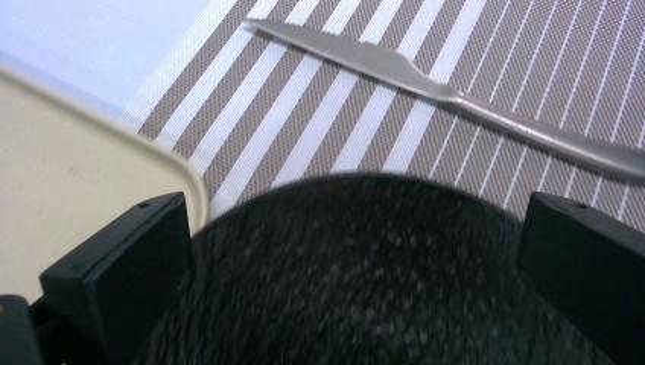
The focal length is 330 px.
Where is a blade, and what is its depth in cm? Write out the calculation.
Pixel: (365, 57)
Endpoints: (280, 23), (453, 92)
Span in the image = √((453 - 280)² + (92 - 23)²) = 186 px
Actual span ≈ 10.5 cm
Depth = focal length × actual span / span in the image = 330 × 10.5 / 186 = 18.6 cm
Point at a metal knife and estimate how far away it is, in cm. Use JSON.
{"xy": [615, 160], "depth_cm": 16.1}
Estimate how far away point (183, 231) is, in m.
0.09
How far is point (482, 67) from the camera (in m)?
0.18
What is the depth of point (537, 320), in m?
0.13
